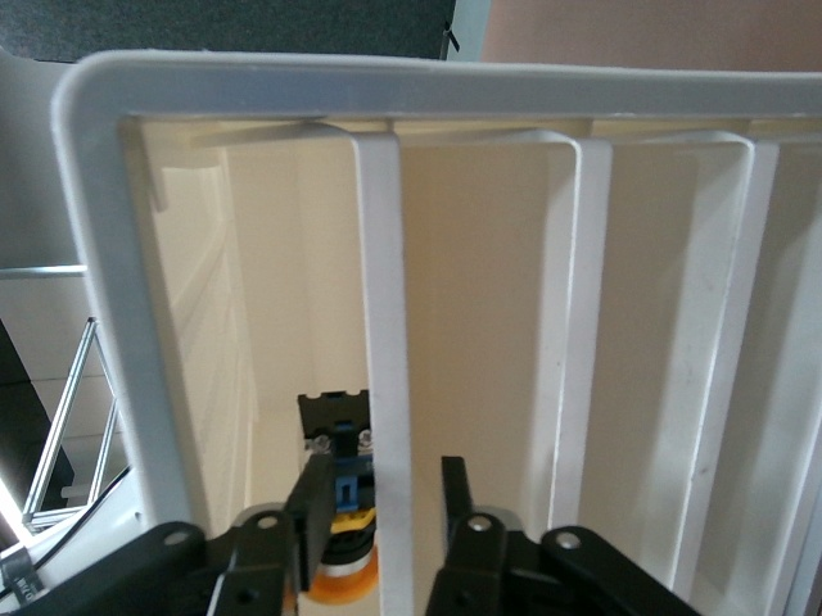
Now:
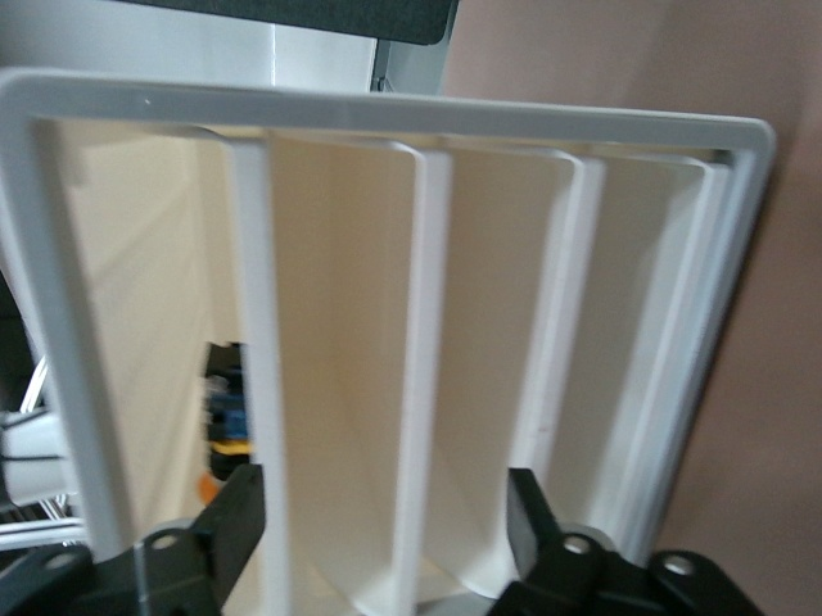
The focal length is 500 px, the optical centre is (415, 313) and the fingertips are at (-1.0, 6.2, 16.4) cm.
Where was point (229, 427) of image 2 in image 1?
[337, 498]
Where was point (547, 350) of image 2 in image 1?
[706, 375]
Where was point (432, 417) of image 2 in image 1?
[579, 466]
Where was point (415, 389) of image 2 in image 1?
[562, 434]
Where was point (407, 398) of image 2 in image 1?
[544, 448]
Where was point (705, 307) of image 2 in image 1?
out of view
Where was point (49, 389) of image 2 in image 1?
[124, 444]
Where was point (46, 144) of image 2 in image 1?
[133, 152]
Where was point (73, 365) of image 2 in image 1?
[156, 410]
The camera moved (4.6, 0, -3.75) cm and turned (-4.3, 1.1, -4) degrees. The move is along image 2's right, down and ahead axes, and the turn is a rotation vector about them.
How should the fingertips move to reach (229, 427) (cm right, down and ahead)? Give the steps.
In image 1: (337, 498)
Lens distortion: small
With the camera's turn undone = (337, 498) rotated by (4.3, -1.1, 4) degrees = (318, 451)
Shift in x = 318 - 229 = 89 px
Pixels from centre = 318 - 415 = -97 px
Depth = (focal length * move right - pixels from centre * move ahead) / shift = (500 * 4.6 - (-97) * (-3.75)) / 89 = (2300 - 363.75) / 89 = 1936.25 / 89 = 21.8 cm
Right of the camera = (x - centre x) * depth / focal length = (229 - 415) * 21.8 / 500 = -8.1 cm
Down from the camera = (y - centre y) * depth / focal length = (427 - 313) * 21.8 / 500 = 5.0 cm
Offset = (right, down, depth) - fingertips = (-8.1, 5.0, 21.8) - (-1.0, 6.2, 16.4) = (-7.1, -1.2, 5.4) cm
If I closed now, would that point be between the fingertips? no
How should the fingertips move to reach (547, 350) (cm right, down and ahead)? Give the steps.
In image 1: (706, 375)
Lens distortion: small
With the camera's turn undone = (706, 375) rotated by (4.3, -1.1, 4) degrees = (687, 356)
Shift in x = 687 - 547 = 140 px
Pixels from centre = 687 - 415 = 272 px
Depth = (focal length * move right - pixels from centre * move ahead) / shift = (500 * 4.6 - 272 * (-3.75)) / 140 = (2300 - (-1020)) / 140 = 3320 / 140 = 23.7 cm
Right of the camera = (x - centre x) * depth / focal length = (547 - 415) * 23.7 / 500 = 6.3 cm
Down from the camera = (y - centre y) * depth / focal length = (350 - 313) * 23.7 / 500 = 1.8 cm
Offset = (right, down, depth) - fingertips = (6.3, 1.8, 23.7) - (-1.0, 6.2, 16.4) = (7.3, -4.4, 7.3) cm
If I closed now, would that point be between the fingertips? no
